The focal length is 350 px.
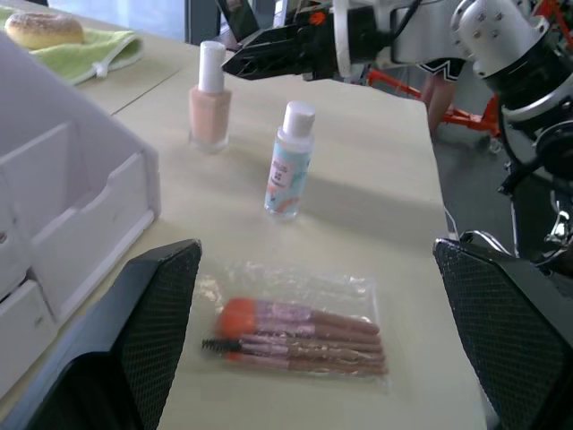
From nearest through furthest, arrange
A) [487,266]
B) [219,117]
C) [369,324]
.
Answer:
[487,266] < [369,324] < [219,117]

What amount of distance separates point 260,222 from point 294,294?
8.2 centimetres

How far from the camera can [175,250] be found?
8.8 centimetres

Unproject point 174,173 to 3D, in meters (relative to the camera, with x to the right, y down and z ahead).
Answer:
(-0.109, -0.040, 0.350)

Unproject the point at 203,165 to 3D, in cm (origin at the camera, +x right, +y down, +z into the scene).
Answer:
(-8.4, -5.0, 36.8)

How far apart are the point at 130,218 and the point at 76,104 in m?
0.083

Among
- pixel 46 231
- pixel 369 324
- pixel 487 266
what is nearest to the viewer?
pixel 487 266

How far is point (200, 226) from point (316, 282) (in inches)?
4.31

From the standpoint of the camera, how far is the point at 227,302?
0.809 feet

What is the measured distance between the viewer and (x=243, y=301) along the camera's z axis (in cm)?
24.8

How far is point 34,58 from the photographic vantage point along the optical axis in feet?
0.741

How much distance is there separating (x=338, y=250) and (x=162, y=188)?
0.171m

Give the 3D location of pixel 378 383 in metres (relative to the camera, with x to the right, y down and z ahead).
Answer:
(0.058, 0.106, 0.219)

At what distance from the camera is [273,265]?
282mm

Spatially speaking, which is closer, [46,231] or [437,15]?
[46,231]

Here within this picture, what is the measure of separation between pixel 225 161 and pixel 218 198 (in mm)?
61

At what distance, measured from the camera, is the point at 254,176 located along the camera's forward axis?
36.7 cm

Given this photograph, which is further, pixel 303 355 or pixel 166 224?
pixel 166 224

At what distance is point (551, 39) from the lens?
0.289 metres

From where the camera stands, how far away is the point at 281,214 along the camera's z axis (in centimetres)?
32.6

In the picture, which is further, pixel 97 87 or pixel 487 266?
pixel 97 87

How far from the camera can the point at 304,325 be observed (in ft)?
0.785

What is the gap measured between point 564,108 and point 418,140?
0.206m
